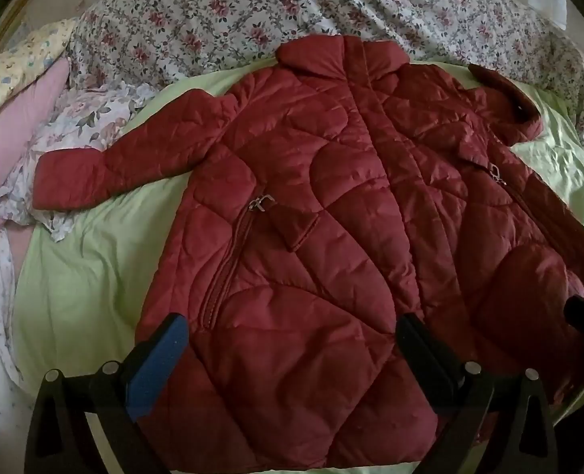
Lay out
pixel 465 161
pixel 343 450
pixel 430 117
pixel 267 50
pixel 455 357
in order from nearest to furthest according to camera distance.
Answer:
pixel 455 357 → pixel 343 450 → pixel 465 161 → pixel 430 117 → pixel 267 50

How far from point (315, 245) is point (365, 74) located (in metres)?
0.350

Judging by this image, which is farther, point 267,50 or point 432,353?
point 267,50

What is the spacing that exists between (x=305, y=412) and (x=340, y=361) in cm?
4.4

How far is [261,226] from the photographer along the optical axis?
0.758ft

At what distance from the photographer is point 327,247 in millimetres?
210

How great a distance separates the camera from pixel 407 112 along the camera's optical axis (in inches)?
12.17

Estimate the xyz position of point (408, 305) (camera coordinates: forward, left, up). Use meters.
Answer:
(0.183, -0.097, -0.056)

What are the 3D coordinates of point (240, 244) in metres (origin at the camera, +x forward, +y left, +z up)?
(0.227, 0.048, -0.007)

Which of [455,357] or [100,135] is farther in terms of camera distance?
[100,135]

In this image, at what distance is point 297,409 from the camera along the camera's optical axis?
0.138m

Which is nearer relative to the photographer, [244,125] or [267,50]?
[244,125]

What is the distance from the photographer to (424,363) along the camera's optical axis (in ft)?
0.244

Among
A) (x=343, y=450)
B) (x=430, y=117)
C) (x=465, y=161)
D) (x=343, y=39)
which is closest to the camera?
(x=343, y=450)

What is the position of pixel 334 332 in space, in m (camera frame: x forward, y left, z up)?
(0.173, -0.032, -0.071)

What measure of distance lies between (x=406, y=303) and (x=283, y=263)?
0.109 metres

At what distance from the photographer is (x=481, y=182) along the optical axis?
0.222 meters

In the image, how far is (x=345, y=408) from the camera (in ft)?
0.456

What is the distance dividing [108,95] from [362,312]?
2.220ft

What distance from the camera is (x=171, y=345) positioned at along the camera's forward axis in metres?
0.086

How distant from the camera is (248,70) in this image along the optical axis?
419 mm

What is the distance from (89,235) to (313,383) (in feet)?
1.260

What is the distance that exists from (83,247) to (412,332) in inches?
16.88
